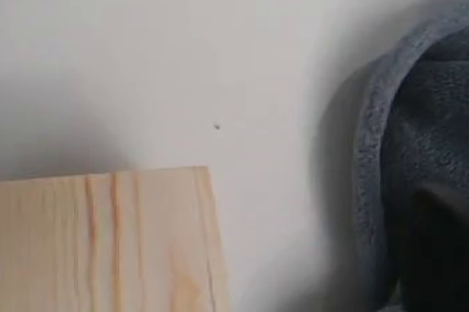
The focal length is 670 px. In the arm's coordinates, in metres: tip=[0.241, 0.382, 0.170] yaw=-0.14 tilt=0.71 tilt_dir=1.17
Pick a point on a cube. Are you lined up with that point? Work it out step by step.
Cube: pixel (106, 296)
Spot straight below the gripper: (117, 280)
Error right in the picture ~ -0.003 m
Error up in the picture ~ -0.006 m
Picture right, in the arm's axes = (cos(yaw), sin(yaw)) = (cos(-0.14), sin(-0.14)) = (0.990, -0.140)
Picture up, in the arm's axes = (-sin(yaw), cos(yaw)) = (0.140, 0.990)
Move = error right * picture right + error up * picture up = -0.003 * (0.990, -0.140) + (-0.006) * (0.140, 0.990) = (-0.004, -0.006) m
New position = tip + move = (0.241, 0.382) + (-0.004, -0.006) = (0.237, 0.376) m
Distance to move = sqrt((-0.004)**2 + (-0.006)**2) = 0.007 m
Lined up (within 0.02 m)? 0.007 < 0.02, so yes
